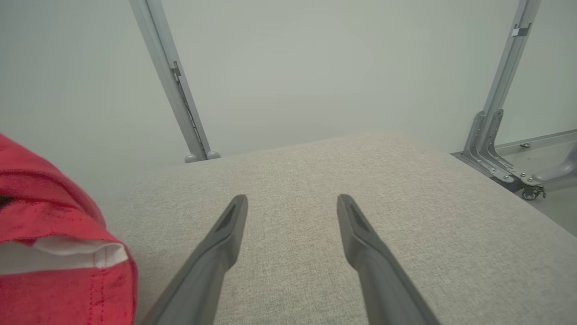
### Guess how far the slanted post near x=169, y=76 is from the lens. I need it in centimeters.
It's about 59.0 centimeters away.

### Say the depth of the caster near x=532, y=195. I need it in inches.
The caster near x=532, y=195 sits about 27.4 inches away.

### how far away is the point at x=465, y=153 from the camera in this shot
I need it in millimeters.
Approximately 853 millimeters.

